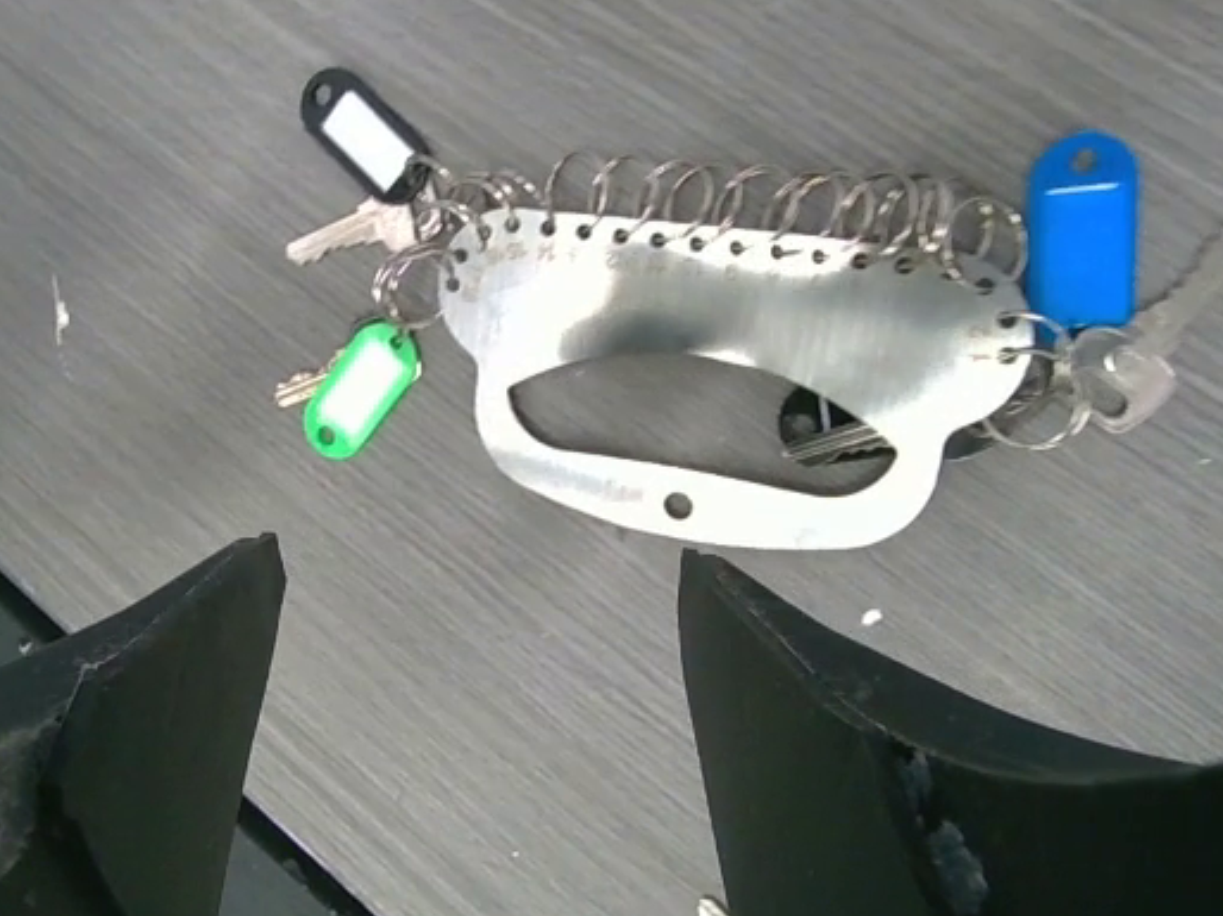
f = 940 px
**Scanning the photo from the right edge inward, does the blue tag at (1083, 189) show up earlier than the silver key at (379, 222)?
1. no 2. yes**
2

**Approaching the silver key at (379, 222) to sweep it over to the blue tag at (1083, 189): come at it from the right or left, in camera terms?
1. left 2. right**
1

